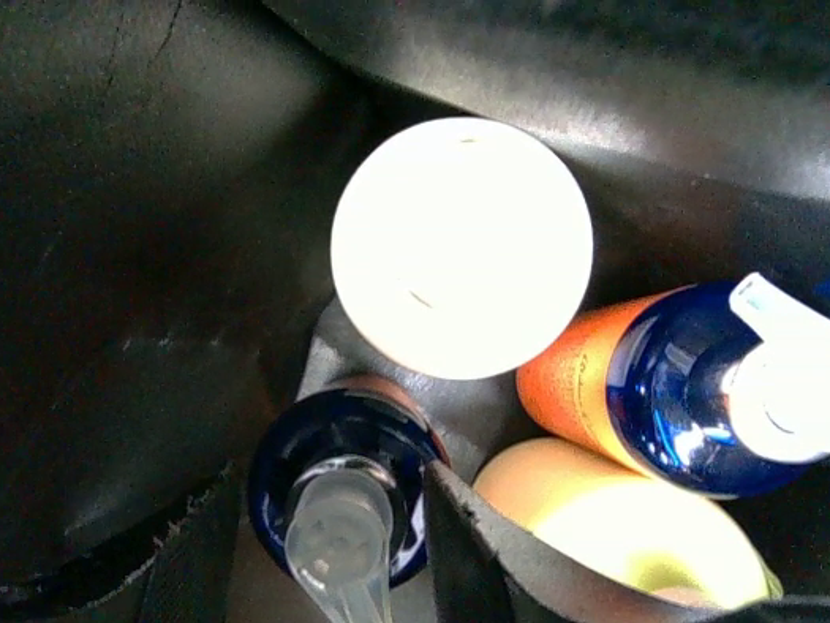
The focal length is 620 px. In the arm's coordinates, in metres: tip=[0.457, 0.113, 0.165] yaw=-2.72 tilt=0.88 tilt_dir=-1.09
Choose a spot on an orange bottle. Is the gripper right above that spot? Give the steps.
Orange bottle: pixel (342, 506)
Where the gripper would land: (329, 468)
Gap right in the image ≈ 0.005 m
Gap up in the image ≈ -0.002 m
Image right, in the arm's axes = (cos(yaw), sin(yaw)) = (cos(-2.72), sin(-2.72)) = (-0.912, -0.409)
Image up, in the arm's axes = (-sin(yaw), cos(yaw)) = (0.409, -0.912)
Move = gap right · image right + gap up · image up = 0.005 · (-0.912, -0.409) + (-0.002) · (0.409, -0.912) = (-0.005, 0.000) m
New position = tip + move = (0.457, 0.113) + (-0.005, 0.000) = (0.452, 0.113) m
Length of the move = √((-0.005)² + 0.000²) = 0.005 m
Lined up (within 0.02 m)? 0.005 < 0.02, so yes
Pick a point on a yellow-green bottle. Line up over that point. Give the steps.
Yellow-green bottle: pixel (614, 530)
Where the gripper would land: (329, 468)
Gap right in the image ≈ 0.079 m
Gap up in the image ≈ -0.020 m
Image right, in the arm's axes = (cos(yaw), sin(yaw)) = (cos(-2.72), sin(-2.72)) = (-0.912, -0.409)
Image up, in the arm's axes = (-sin(yaw), cos(yaw)) = (0.409, -0.912)
Move = gap right · image right + gap up · image up = 0.079 · (-0.912, -0.409) + (-0.020) · (0.409, -0.912) = (-0.080, -0.014) m
New position = tip + move = (0.457, 0.113) + (-0.080, -0.014) = (0.377, 0.099) m
Length of the move = √((-0.080)² + (-0.014)²) = 0.081 m
Lined up before the move (within 0.02 m)? 0.081 ≥ 0.02, so no
